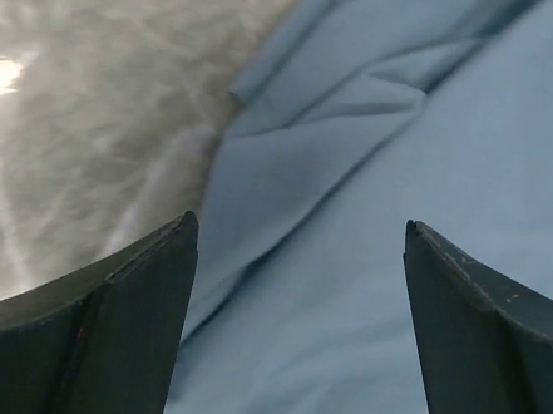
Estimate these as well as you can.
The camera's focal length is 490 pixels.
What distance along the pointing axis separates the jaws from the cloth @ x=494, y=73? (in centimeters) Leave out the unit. 12.1
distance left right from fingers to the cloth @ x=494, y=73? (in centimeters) right by 9.5
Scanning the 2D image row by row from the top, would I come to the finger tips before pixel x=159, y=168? no
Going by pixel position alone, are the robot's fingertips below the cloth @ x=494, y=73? yes
